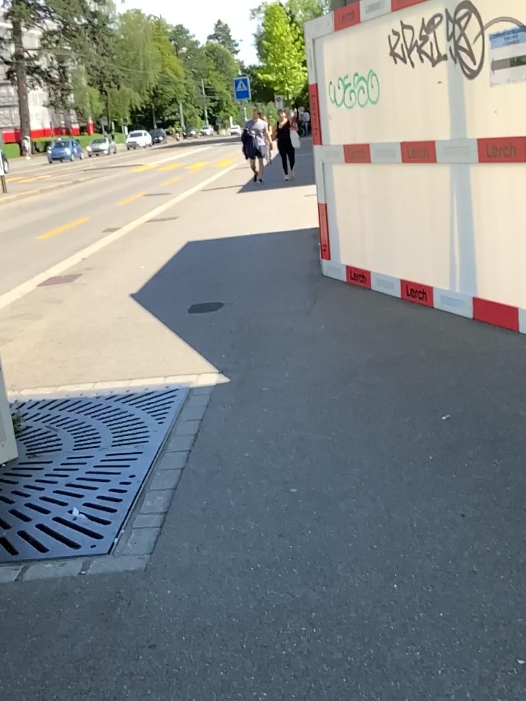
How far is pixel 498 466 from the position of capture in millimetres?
3454

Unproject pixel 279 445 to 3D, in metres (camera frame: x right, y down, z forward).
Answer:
(0.07, 0.41, 3.95)

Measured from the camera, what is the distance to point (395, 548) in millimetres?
2921

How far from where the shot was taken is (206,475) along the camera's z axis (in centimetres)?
372

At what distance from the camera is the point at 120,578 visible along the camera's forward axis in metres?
2.95

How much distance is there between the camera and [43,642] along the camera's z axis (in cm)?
263

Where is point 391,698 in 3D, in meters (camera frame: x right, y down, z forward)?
(0.31, 0.83, 2.20)

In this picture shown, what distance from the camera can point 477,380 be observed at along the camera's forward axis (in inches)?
176

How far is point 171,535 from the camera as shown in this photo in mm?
3209

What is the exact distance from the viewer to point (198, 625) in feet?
8.60

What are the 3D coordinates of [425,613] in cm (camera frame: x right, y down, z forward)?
(45, 72, 254)

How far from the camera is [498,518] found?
304cm
